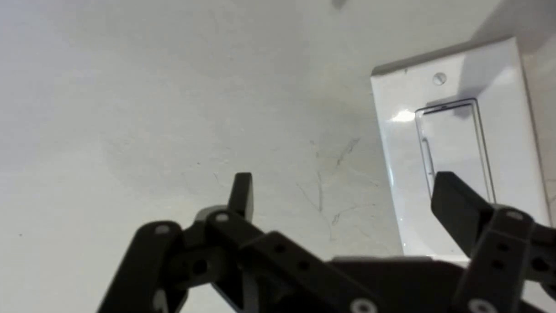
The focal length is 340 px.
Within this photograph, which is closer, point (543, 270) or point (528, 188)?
point (543, 270)

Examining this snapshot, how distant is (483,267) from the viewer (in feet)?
0.273

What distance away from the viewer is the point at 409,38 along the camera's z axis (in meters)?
0.207

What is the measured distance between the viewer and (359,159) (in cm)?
23.0

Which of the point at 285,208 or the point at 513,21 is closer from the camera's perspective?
the point at 513,21

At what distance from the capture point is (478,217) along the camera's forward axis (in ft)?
0.412

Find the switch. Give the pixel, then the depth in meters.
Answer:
[454,140], 0.195 meters

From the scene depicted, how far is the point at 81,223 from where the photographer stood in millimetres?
390

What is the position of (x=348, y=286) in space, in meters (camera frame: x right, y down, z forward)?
(0.016, 0.029, 0.075)

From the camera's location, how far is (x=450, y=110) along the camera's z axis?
19.5 centimetres

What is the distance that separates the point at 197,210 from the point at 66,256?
221 millimetres

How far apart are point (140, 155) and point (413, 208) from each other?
256 millimetres

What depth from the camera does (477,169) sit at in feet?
0.625

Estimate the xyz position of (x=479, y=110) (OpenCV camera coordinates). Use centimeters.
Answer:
(11.4, -2.6, 18.8)

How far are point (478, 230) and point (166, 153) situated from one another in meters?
0.266

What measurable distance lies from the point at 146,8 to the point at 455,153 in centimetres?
28.0

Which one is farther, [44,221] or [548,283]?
[44,221]

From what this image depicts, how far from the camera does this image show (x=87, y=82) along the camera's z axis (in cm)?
35.8
